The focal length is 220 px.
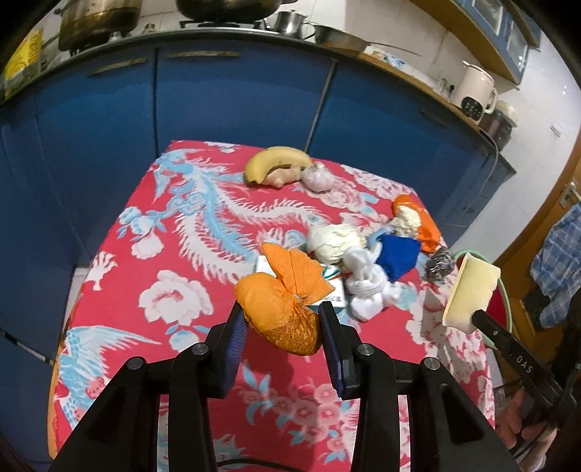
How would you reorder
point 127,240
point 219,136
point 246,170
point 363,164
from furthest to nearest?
point 363,164
point 219,136
point 246,170
point 127,240

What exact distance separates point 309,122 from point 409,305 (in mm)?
456

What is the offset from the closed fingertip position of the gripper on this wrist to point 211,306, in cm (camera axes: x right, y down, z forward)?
(-7.0, 2.1, 6.9)

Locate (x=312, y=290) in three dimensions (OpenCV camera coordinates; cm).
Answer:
(1.5, 2.4, 12.6)

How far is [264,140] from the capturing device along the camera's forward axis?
0.499m

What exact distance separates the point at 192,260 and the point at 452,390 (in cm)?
24.0

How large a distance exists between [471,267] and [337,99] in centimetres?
46.1

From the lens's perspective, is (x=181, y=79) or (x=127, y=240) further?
(x=181, y=79)

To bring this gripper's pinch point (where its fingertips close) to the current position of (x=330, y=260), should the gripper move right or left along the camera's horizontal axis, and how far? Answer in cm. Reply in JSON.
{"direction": "right", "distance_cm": 4.7}

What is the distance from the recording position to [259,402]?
0.152 m

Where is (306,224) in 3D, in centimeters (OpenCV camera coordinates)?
(2.9, -3.3, 30.4)

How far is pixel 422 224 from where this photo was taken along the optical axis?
12.80 inches

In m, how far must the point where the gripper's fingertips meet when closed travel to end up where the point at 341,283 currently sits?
0.110

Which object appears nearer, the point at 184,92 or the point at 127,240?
the point at 127,240

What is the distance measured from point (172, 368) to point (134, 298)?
0.163m

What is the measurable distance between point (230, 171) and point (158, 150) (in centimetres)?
25.7

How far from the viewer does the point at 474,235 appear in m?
1.059

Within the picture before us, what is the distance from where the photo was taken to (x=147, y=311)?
17.8cm

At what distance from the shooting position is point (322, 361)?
7.40 inches

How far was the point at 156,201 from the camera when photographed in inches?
10.69

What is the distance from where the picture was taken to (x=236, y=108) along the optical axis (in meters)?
0.419

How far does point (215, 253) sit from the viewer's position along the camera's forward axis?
0.240 meters

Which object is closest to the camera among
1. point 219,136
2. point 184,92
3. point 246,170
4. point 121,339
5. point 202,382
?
point 202,382

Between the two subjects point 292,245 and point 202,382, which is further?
point 292,245

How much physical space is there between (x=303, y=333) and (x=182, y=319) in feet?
0.435

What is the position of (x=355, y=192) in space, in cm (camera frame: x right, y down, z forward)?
(13.0, -10.5, 39.6)

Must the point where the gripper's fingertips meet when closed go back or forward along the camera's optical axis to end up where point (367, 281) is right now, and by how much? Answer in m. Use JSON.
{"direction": "forward", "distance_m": 0.082}
